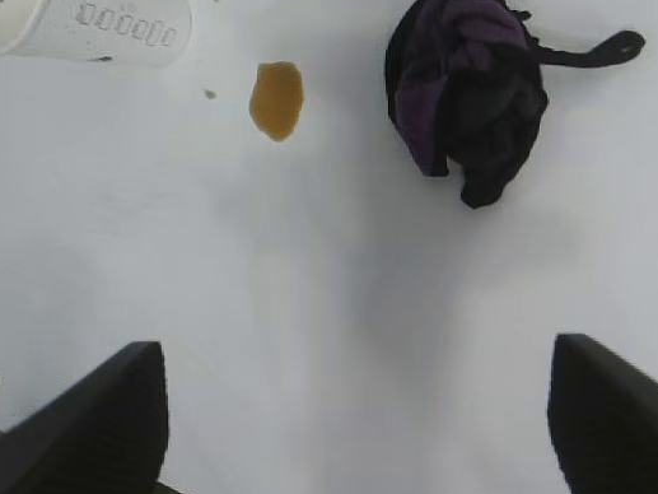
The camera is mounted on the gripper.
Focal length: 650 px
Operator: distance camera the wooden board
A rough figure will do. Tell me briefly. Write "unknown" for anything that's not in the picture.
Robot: unknown
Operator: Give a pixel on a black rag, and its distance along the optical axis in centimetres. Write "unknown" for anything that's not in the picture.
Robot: (469, 87), 28 cm
